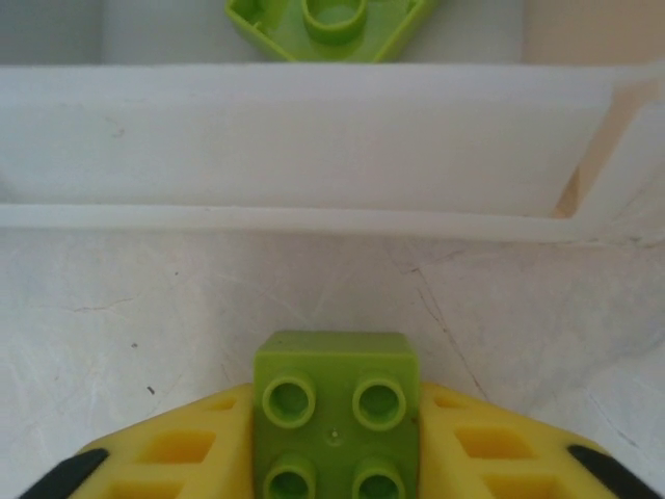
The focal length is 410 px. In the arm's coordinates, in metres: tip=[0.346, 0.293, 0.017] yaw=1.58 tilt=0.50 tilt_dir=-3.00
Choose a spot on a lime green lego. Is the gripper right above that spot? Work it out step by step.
Lime green lego: at (335, 412)
Spot straight below the gripper: (334, 404)
Error right in the picture ≈ 0.001 m
Error up in the picture ≈ 0.004 m
Picture right, in the arm's axes = (cos(yaw), sin(yaw)) = (cos(1.58), sin(1.58)) = (-0.009, 1.000)
Picture up, in the arm's axes = (-sin(yaw), cos(yaw)) = (-1.000, -0.009)
Move = error right × picture right + error up × picture up = 0.001 × (-0.009, 1.000) + 0.004 × (-1.000, -0.009) = (-0.004, 0.001) m
Goal = tip + move = (0.346, 0.293) + (-0.004, 0.001) = (0.342, 0.294) m
Length of the move = √((-0.004)² + 0.001²) = 0.004 m
Lined up (within 0.02 m)? 0.004 < 0.02, so yes
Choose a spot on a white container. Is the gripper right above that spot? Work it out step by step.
White container: at (312, 135)
Spot straight below the gripper: (334, 404)
Error right in the picture ≈ 0.000 m
Error up in the picture ≈ 0.050 m
Picture right, in the arm's axes = (cos(yaw), sin(yaw)) = (cos(1.58), sin(1.58)) = (-0.009, 1.000)
Picture up, in the arm's axes = (-sin(yaw), cos(yaw)) = (-1.000, -0.009)
Move = error right × picture right + error up × picture up = 0.000 × (-0.009, 1.000) + 0.050 × (-1.000, -0.009) = (-0.050, 0.000) m
Goal = tip + move = (0.346, 0.293) + (-0.050, 0.000) = (0.296, 0.293) m
Length of the move = √((-0.050)² + 0.000²) = 0.050 m
Lined up (within 0.02 m)? 0.050 ≥ 0.02, so no
